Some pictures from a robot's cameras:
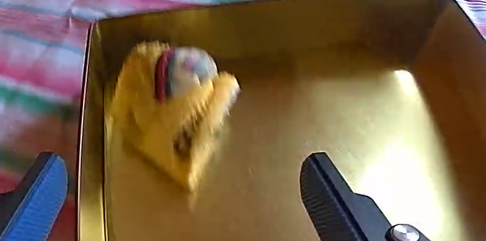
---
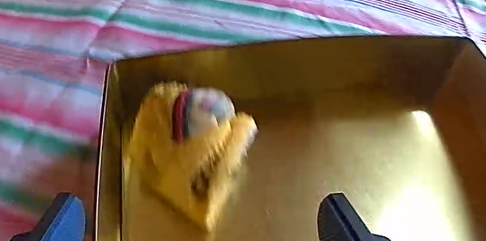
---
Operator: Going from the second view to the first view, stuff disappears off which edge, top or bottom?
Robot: top
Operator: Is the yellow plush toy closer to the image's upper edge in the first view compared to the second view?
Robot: yes
